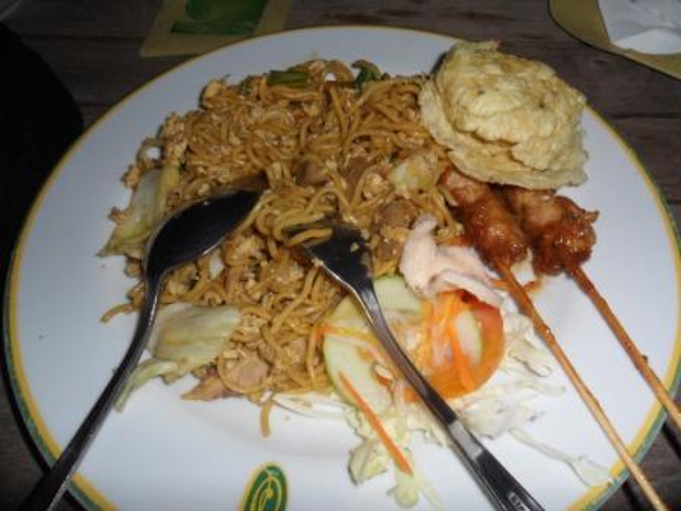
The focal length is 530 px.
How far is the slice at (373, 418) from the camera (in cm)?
18.5
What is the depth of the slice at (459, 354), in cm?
19.1
